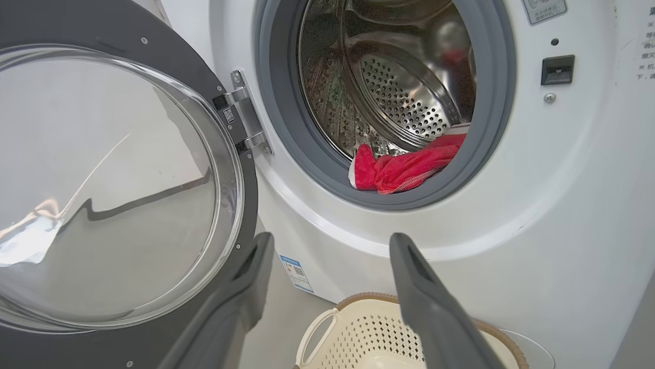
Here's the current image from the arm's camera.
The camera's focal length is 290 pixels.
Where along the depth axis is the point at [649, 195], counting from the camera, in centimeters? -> 23.4 centimeters
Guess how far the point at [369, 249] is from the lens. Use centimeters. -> 48.7 centimeters
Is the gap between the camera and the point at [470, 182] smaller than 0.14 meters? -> No
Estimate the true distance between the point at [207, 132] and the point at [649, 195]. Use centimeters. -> 50.9 centimeters
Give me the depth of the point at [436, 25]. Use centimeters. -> 62.6 centimeters
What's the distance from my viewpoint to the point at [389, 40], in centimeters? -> 69.9 centimeters
